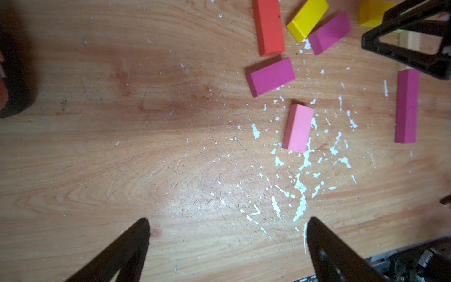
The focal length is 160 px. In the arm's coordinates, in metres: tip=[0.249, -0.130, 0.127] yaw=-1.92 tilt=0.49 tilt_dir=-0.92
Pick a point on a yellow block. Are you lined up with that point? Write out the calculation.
Yellow block: at (307, 18)
Going straight down, the gripper lands at: (203, 173)
Error right in the picture ~ 0.136 m
Error up in the picture ~ 0.189 m
Picture right, in the arm's axes = (cos(yaw), sin(yaw)) = (cos(-1.92), sin(-1.92)) = (-0.342, -0.940)
Picture up, in the arm's axes = (-sin(yaw), cos(yaw)) = (0.940, -0.342)
Move = error right * picture right + error up * picture up = 0.136 * (-0.342, -0.940) + 0.189 * (0.940, -0.342) = (0.131, -0.192) m
Goal = tip + move = (0.249, -0.130) + (0.131, -0.192) = (0.380, -0.322) m
Distance to move = sqrt(0.131**2 + (-0.192)**2) = 0.232 m
Lined up (within 0.02 m)? 0.232 >= 0.02, so no
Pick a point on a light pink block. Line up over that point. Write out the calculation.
Light pink block: at (296, 130)
Going straight down, the gripper lands at: (203, 173)
Error right in the picture ~ 0.125 m
Error up in the picture ~ 0.050 m
Picture right, in the arm's axes = (cos(yaw), sin(yaw)) = (cos(-1.92), sin(-1.92)) = (-0.342, -0.940)
Picture up, in the arm's axes = (-sin(yaw), cos(yaw)) = (0.940, -0.342)
Move = error right * picture right + error up * picture up = 0.125 * (-0.342, -0.940) + 0.050 * (0.940, -0.342) = (0.004, -0.135) m
Goal = tip + move = (0.249, -0.130) + (0.004, -0.135) = (0.253, -0.265) m
Distance to move = sqrt(0.004**2 + (-0.135)**2) = 0.135 m
Lined up already (within 0.02 m)? 0.135 >= 0.02, so no
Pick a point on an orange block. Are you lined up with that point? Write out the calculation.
Orange block: at (271, 19)
Going straight down, the gripper lands at: (203, 173)
Error right in the picture ~ 0.083 m
Error up in the picture ~ 0.179 m
Picture right, in the arm's axes = (cos(yaw), sin(yaw)) = (cos(-1.92), sin(-1.92)) = (-0.342, -0.940)
Picture up, in the arm's axes = (-sin(yaw), cos(yaw)) = (0.940, -0.342)
Move = error right * picture right + error up * picture up = 0.083 * (-0.342, -0.940) + 0.179 * (0.940, -0.342) = (0.140, -0.139) m
Goal = tip + move = (0.249, -0.130) + (0.140, -0.139) = (0.389, -0.269) m
Distance to move = sqrt(0.140**2 + (-0.139)**2) = 0.197 m
Lined up (within 0.02 m)? 0.197 >= 0.02, so no
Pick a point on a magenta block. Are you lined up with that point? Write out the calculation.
Magenta block: at (274, 75)
Going straight down, the gripper lands at: (203, 173)
Error right in the picture ~ 0.089 m
Error up in the picture ~ 0.117 m
Picture right, in the arm's axes = (cos(yaw), sin(yaw)) = (cos(-1.92), sin(-1.92)) = (-0.342, -0.940)
Picture up, in the arm's axes = (-sin(yaw), cos(yaw)) = (0.940, -0.342)
Move = error right * picture right + error up * picture up = 0.089 * (-0.342, -0.940) + 0.117 * (0.940, -0.342) = (0.080, -0.124) m
Goal = tip + move = (0.249, -0.130) + (0.080, -0.124) = (0.329, -0.254) m
Distance to move = sqrt(0.080**2 + (-0.124)**2) = 0.148 m
Lined up (within 0.02 m)? 0.148 >= 0.02, so no
